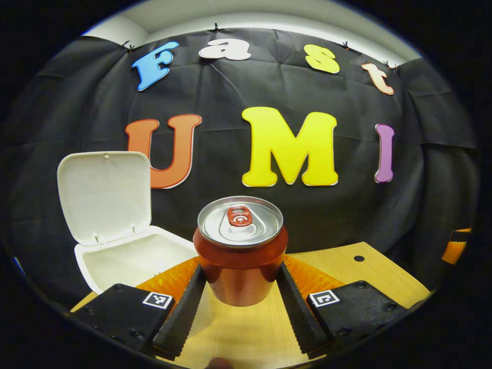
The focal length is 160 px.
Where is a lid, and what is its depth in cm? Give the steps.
Location: (241, 219)
Endpoints: (198, 222), (282, 222)
Apparent size = 282 - 198 = 84 px
True size: about 5.3 cm
Depth = focal length * true size / apparent size = 160 * 5.3 / 84 = 10.1 cm
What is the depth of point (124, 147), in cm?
48.8
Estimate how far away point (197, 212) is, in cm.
53.2
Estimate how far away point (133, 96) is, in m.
0.475
